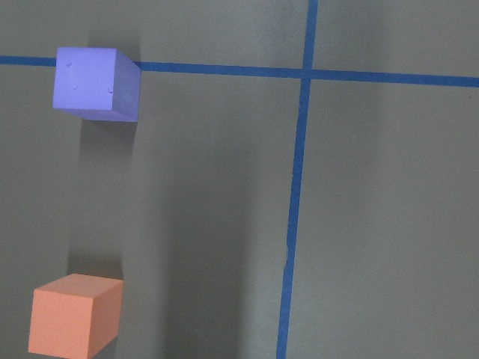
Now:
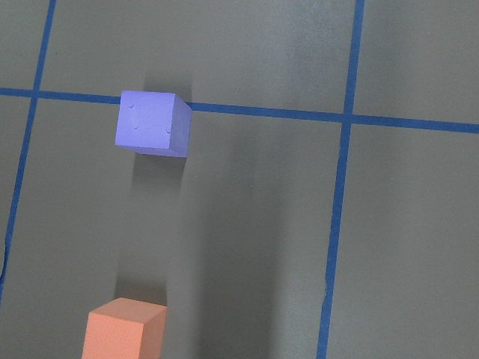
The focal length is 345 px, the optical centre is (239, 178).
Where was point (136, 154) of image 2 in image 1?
[83, 120]
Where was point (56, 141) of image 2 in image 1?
out of view
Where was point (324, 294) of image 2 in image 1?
[286, 259]
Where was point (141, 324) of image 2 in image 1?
[90, 299]
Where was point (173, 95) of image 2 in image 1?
[114, 50]
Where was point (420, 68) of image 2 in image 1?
[382, 17]
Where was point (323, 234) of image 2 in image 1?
[284, 197]
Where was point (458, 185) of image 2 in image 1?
[421, 140]
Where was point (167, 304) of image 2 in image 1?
[124, 277]
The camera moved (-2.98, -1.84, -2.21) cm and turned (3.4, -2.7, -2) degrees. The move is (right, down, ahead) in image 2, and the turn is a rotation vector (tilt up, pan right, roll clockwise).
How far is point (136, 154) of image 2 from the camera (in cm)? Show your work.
Same point in image 1: (83, 120)
Lens distortion: small
Without the rotation = (83, 120) rotated by (-3.4, 2.7, 2) degrees = (105, 137)
Disparity in x = 105 − 136 = -31 px
Pixels from centre = 105 − 239 = -134 px
Depth = (focal length × move right − pixels from centre × move ahead) ÷ disparity = (345 × (-2.98) − (-134) × (-2.21)) ÷ (-31) = (-1028.1 − 296.14) ÷ (-31) = -1324.24 ÷ (-31) = 42.7 cm
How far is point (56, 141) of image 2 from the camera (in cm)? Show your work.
Same point in image 1: out of view, so can't triangulate
Depth ≈ 44.7 cm
